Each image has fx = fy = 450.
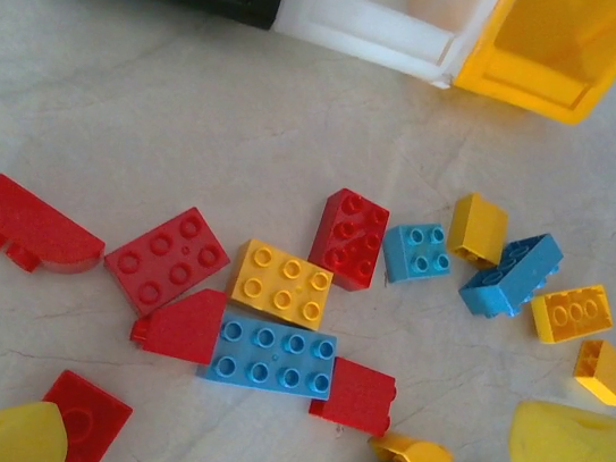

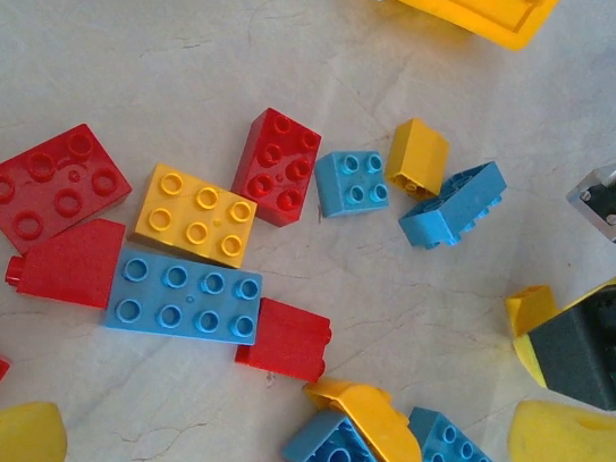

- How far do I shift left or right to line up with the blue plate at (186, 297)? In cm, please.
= left 4.0
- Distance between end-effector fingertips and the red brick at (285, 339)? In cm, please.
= 11.3
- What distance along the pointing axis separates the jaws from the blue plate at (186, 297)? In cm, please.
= 9.0
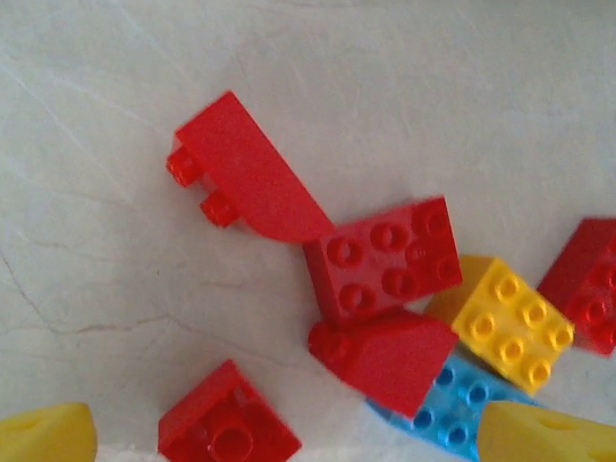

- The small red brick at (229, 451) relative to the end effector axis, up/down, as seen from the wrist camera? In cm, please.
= down 4.0
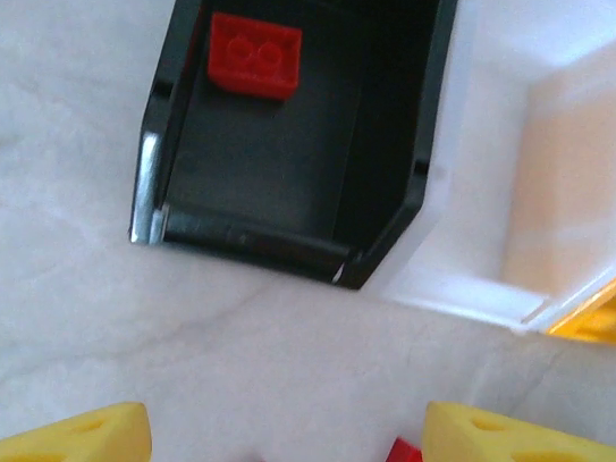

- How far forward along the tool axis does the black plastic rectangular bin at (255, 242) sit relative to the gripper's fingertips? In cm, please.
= 12.8
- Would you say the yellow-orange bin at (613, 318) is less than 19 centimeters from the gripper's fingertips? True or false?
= false
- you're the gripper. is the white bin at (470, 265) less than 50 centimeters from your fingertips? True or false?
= true
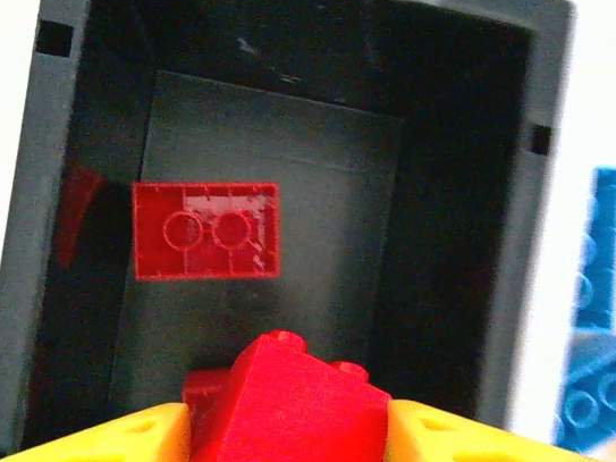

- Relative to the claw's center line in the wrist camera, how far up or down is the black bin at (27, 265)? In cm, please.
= up 3.1
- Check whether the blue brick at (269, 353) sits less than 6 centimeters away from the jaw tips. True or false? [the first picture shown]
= false
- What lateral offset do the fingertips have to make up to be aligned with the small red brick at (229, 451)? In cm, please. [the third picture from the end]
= left 1.7
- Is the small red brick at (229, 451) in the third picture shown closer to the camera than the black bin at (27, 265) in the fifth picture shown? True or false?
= false
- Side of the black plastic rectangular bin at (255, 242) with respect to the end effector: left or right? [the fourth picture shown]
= left
